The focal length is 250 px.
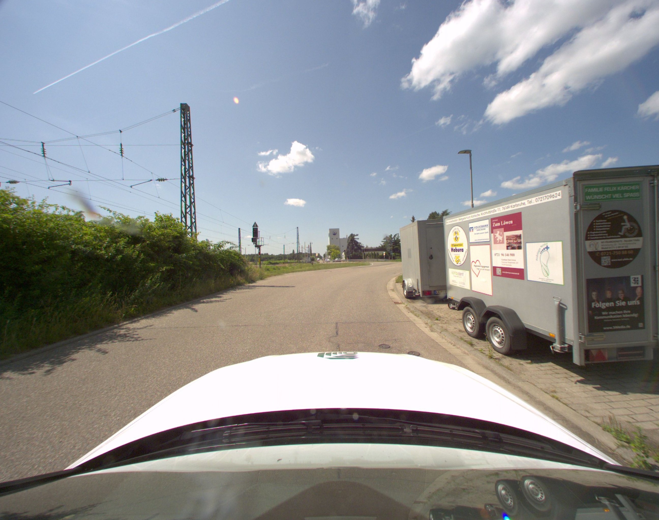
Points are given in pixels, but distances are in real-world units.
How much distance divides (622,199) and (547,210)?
682 millimetres

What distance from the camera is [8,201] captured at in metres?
4.69

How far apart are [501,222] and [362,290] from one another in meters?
7.63

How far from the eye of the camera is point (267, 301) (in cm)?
880

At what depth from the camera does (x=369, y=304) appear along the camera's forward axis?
7942mm

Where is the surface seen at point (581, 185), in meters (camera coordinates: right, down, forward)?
(2.78, -0.81, 2.77)

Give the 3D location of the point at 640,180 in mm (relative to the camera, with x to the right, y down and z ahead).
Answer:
(3404, -852, 2737)

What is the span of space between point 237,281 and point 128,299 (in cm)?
692

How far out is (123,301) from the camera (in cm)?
668

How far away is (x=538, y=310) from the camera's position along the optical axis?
3.26m

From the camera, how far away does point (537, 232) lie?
321 cm

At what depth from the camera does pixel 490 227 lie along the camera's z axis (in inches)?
162

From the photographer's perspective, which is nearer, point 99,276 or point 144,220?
point 99,276

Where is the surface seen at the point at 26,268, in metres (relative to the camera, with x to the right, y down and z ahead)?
(-6.04, 0.19, 4.83)

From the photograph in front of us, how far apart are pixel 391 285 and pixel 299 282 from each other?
5586mm

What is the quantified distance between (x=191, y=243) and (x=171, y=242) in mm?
971

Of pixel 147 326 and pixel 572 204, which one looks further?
pixel 147 326

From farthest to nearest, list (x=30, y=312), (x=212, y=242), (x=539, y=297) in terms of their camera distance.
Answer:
1. (x=212, y=242)
2. (x=30, y=312)
3. (x=539, y=297)

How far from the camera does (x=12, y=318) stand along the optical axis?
13.8 ft

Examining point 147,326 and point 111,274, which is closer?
point 147,326

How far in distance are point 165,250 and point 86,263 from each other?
352 centimetres

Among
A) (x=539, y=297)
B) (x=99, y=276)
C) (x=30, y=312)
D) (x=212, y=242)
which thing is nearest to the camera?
(x=539, y=297)

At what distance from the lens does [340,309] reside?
7267 mm
